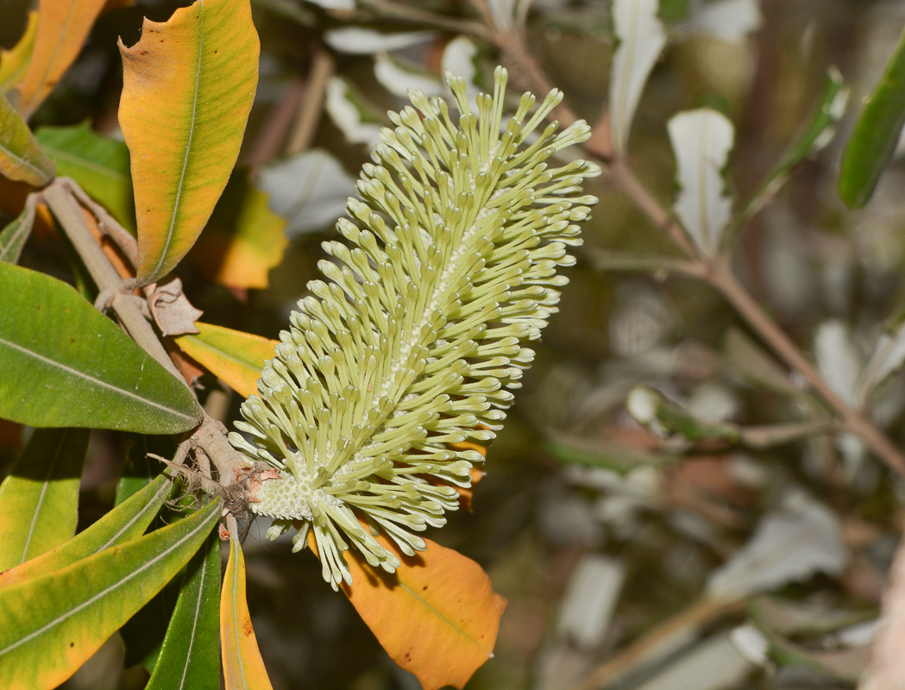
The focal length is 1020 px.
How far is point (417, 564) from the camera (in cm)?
20.7
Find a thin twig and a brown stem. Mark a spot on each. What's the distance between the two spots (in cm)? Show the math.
Thin twig: at (311, 103), depth ≈ 33.2 cm
Brown stem: at (136, 323), depth ≈ 20.8 cm
Gap in the image plane ≈ 7.7 cm
Depth gap = 33.2 − 20.8 = 12.4 cm
Total distance = √(gap in the image plane² + depth gap²) = √(7.7² + 12.4²) = 14.6 cm
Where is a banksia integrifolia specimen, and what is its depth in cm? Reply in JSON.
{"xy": [414, 324], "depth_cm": 19.8}
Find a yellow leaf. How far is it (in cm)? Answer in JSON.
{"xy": [241, 238], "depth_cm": 25.7}
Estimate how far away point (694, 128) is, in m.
0.286
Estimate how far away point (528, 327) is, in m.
0.200
